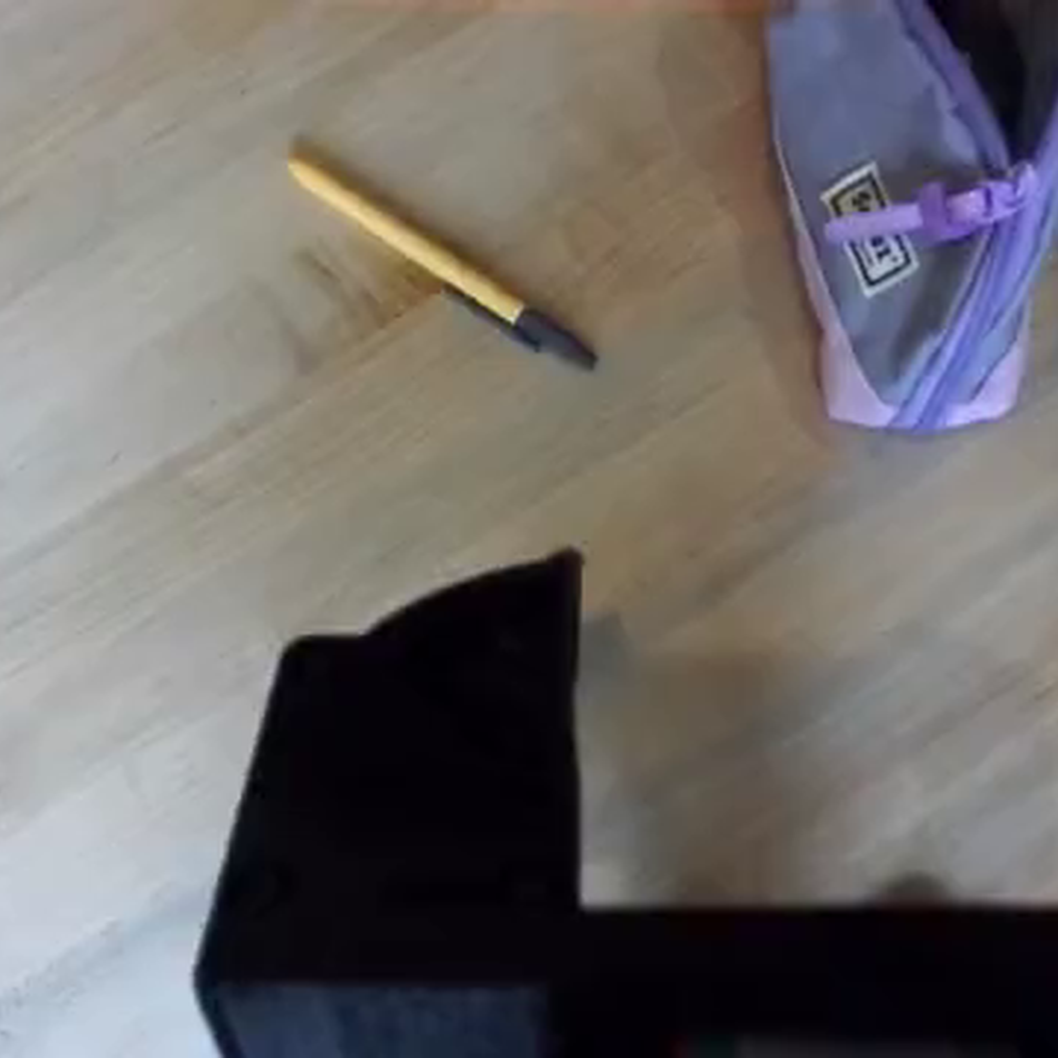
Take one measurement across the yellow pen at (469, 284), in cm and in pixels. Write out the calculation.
Actual span ≈ 14.6 cm
Opposite edges: (289, 159), (588, 367)
Apparent span = √((588 - 289)² + (367 - 159)²) = 364 px
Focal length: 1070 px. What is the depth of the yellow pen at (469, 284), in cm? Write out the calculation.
Distance = focal length · actual span / apparent span = 1070 · 14.6 / 364 = 42.9 cm
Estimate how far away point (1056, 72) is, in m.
0.327
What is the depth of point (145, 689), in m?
0.397
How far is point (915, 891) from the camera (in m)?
0.377
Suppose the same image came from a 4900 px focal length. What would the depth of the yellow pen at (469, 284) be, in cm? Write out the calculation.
Distance = focal length · actual span / apparent span = 4900 · 14.6 / 364 = 196.5 cm
